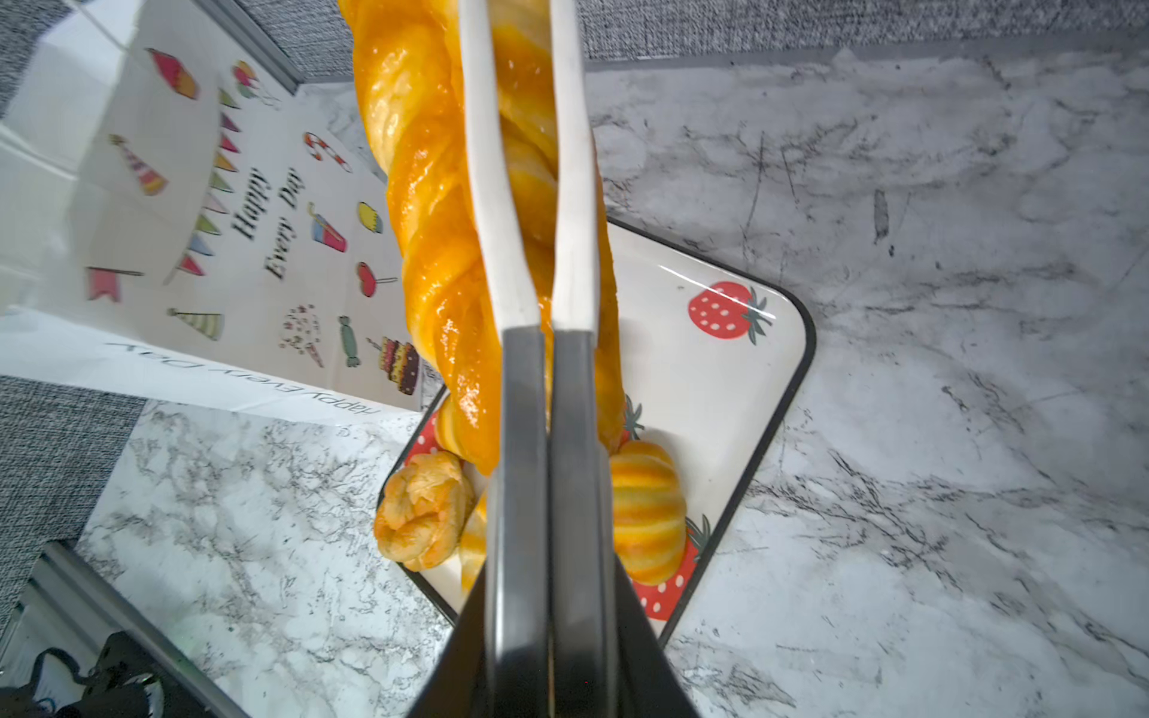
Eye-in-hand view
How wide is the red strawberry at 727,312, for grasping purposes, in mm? 44
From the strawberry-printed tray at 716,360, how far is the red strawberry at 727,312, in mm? 40
